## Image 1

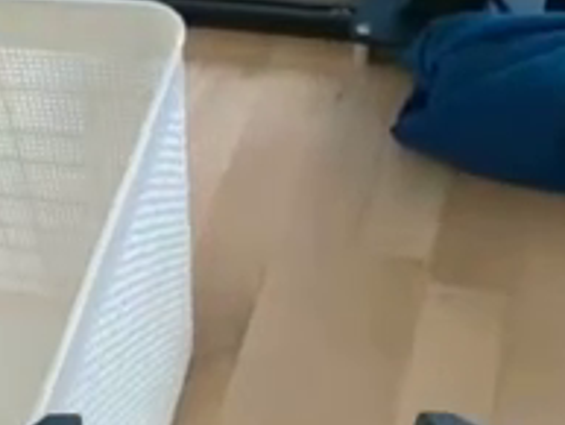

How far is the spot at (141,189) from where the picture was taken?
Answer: 356 millimetres
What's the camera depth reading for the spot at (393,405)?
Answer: 517 millimetres
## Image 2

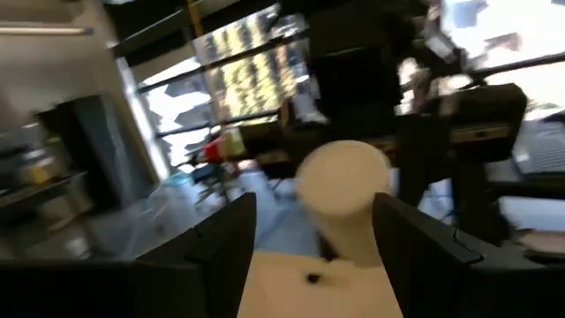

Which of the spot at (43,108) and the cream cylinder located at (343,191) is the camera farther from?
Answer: The spot at (43,108)
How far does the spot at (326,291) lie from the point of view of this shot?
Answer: 469 millimetres
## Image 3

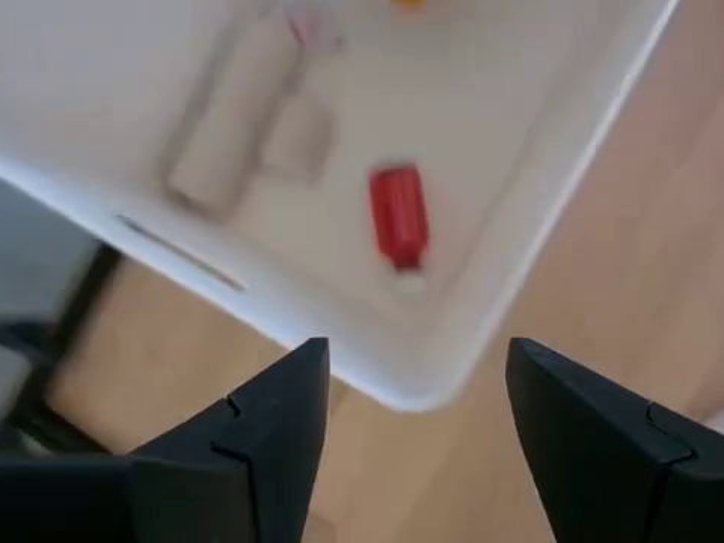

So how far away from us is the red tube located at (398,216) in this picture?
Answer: 387 millimetres
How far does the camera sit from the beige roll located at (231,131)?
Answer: 389 millimetres
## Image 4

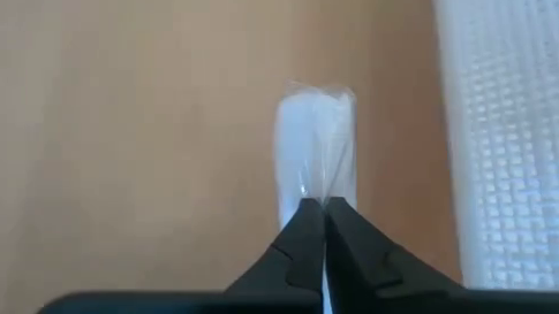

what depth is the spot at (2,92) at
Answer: 118 millimetres
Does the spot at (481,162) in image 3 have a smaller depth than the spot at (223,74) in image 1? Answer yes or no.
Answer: Yes
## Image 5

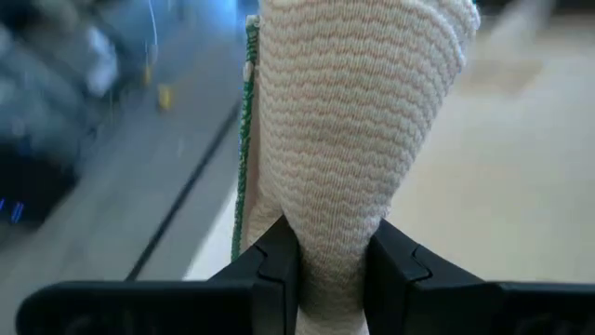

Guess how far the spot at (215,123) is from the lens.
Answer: 1980 millimetres
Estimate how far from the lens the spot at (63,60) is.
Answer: 2379 millimetres
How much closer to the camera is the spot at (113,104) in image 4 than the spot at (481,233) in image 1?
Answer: 464 millimetres
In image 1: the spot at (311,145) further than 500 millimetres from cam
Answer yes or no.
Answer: Yes
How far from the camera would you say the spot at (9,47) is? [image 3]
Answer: 249 millimetres
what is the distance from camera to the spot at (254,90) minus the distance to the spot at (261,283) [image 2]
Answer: 2899 millimetres
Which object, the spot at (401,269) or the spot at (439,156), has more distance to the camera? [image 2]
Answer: The spot at (439,156)
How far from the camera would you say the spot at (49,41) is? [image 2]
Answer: 3499 millimetres
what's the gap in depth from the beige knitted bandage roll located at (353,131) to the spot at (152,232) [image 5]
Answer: 1664 millimetres
